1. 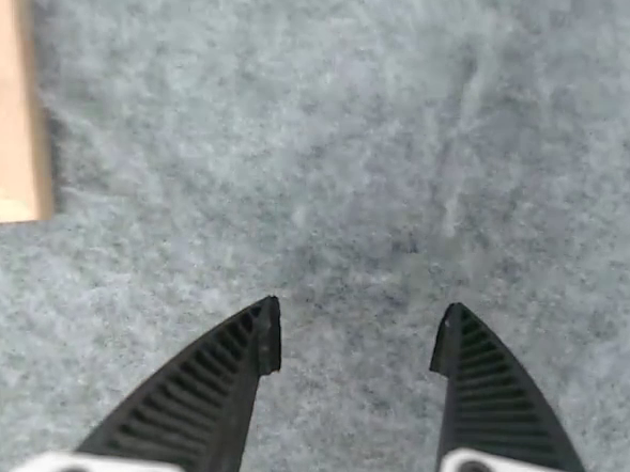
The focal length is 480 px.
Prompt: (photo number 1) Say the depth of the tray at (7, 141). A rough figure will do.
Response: 13cm or so.

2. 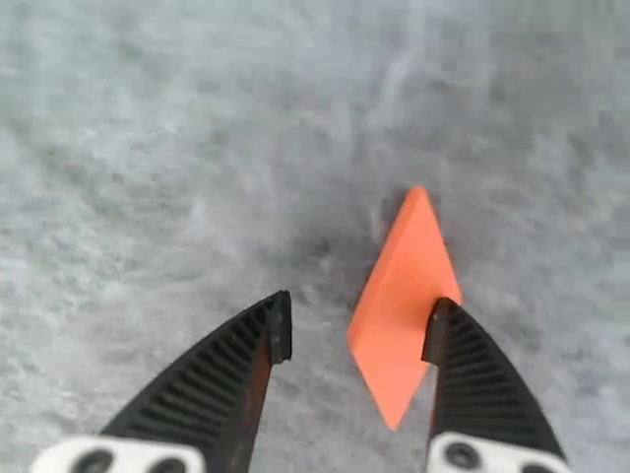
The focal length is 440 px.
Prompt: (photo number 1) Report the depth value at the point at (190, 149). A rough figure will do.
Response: About 14cm.

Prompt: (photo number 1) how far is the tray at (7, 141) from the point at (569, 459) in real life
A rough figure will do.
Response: The distance is about 14cm.

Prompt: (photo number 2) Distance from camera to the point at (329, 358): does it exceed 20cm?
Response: No

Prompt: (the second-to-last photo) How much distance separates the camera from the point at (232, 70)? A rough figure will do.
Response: Depth: 14cm.

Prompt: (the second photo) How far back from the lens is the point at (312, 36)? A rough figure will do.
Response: Approximately 10cm.

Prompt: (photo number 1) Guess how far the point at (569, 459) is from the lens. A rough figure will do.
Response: I'd say 8cm.

